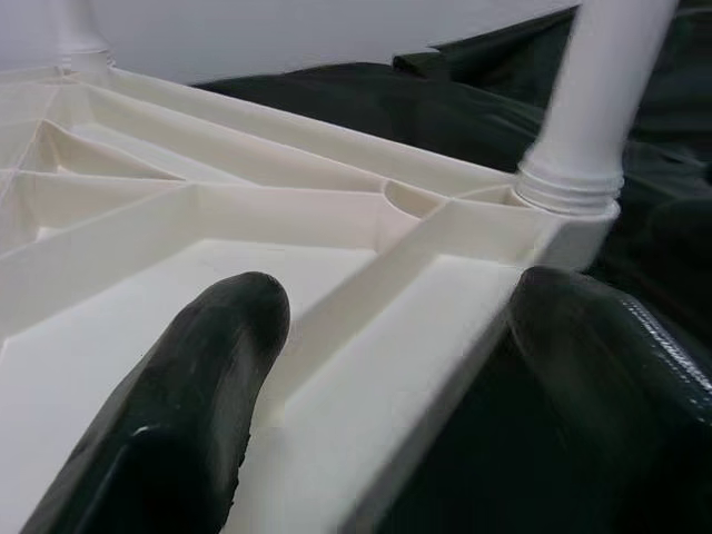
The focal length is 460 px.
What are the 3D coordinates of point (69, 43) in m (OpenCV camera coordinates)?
(-0.243, -0.186, 0.382)

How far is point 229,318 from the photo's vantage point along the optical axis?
0.07 meters

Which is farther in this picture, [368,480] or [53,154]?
[53,154]

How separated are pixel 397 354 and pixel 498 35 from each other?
1.750 ft

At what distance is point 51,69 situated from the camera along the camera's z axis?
362 mm

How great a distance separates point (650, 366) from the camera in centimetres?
6.3

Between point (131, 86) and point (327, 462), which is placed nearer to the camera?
point (327, 462)

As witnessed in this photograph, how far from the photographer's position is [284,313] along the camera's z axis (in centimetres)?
10.1

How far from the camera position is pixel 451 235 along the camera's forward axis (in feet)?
0.59

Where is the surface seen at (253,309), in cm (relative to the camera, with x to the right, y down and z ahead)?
(-1.9, 0.8, 8.3)

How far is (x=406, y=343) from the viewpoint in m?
0.14

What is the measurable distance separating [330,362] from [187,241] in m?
0.09

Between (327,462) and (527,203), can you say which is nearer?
(327,462)

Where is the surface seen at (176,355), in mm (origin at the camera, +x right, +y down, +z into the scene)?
(-25, 13, 62)

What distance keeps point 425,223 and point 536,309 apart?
0.09 meters

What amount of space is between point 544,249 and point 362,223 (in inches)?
2.89

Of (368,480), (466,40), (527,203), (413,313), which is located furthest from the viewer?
(466,40)

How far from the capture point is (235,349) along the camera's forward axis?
0.233 feet

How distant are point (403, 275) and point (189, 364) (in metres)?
0.11

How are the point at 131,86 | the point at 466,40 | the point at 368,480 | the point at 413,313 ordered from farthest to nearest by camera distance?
the point at 466,40 > the point at 131,86 > the point at 413,313 > the point at 368,480

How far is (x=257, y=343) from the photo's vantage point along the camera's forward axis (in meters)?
0.08

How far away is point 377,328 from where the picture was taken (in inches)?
5.71
